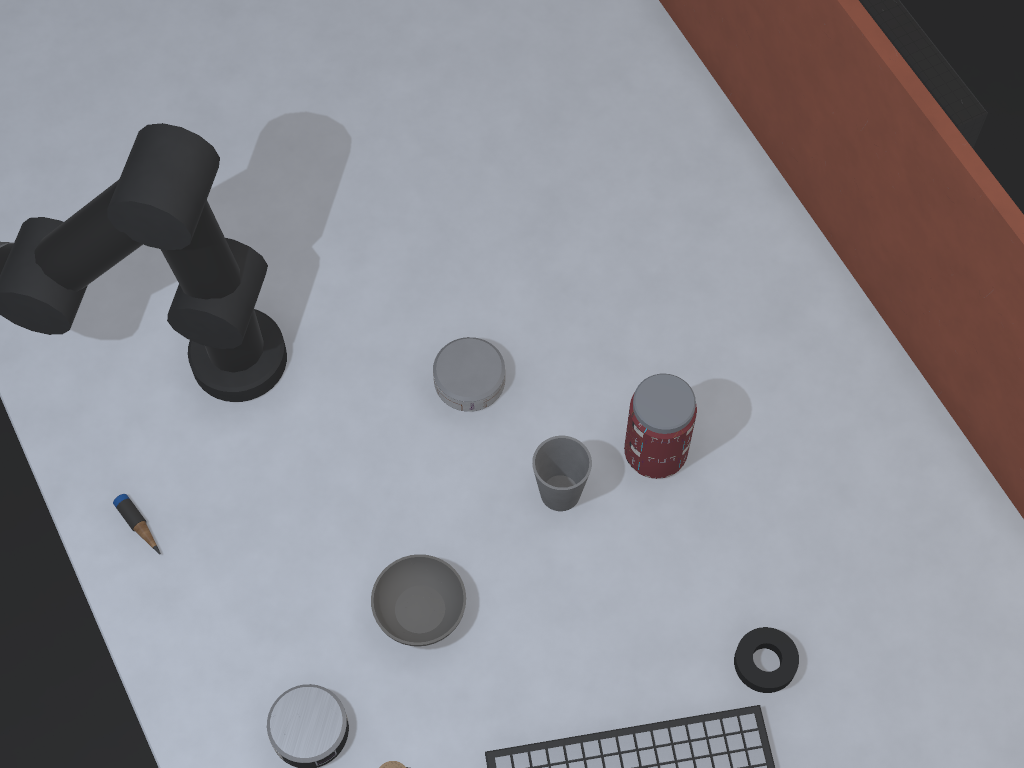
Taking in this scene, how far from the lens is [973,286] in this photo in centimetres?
180.9

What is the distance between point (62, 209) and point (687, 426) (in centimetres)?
84.5

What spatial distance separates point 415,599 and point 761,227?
643 millimetres

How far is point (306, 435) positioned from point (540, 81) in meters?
0.579

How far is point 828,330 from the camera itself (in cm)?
204.5

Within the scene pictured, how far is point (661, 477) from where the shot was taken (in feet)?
6.397

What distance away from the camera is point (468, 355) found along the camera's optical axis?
1992mm

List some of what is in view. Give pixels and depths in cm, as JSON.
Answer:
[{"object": "cup", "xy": [561, 471], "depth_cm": 194.9}, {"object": "can", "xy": [469, 374], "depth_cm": 198.1}]

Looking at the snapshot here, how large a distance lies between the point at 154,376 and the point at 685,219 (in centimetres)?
67.9

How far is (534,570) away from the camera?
1909mm

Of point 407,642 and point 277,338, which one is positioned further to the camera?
point 277,338

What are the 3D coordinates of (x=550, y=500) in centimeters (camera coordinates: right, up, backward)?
(4.3, -13.1, -190.9)

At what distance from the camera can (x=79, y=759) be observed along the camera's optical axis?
2.711 m

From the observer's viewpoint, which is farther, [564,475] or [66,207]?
[66,207]

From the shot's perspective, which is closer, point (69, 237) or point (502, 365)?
point (69, 237)

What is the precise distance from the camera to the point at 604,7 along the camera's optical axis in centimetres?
226.5

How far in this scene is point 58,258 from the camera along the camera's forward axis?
1.748 metres

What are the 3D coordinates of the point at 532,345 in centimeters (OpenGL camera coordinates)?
(2.5, 4.6, -203.7)
